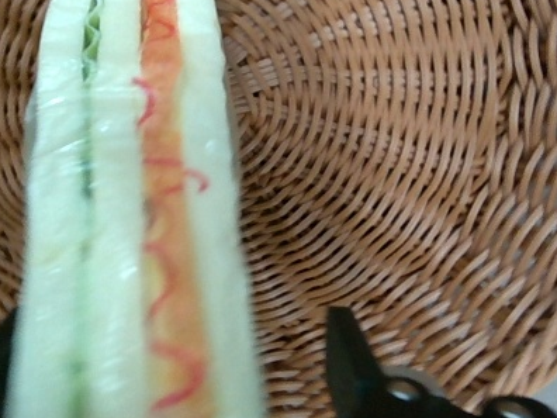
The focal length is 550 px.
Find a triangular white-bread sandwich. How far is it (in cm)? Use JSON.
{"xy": [144, 227], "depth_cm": 12.8}
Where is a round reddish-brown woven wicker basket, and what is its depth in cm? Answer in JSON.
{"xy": [450, 85], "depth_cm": 19.2}
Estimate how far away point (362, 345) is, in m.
0.128
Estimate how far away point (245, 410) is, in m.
0.115
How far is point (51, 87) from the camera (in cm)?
13.6
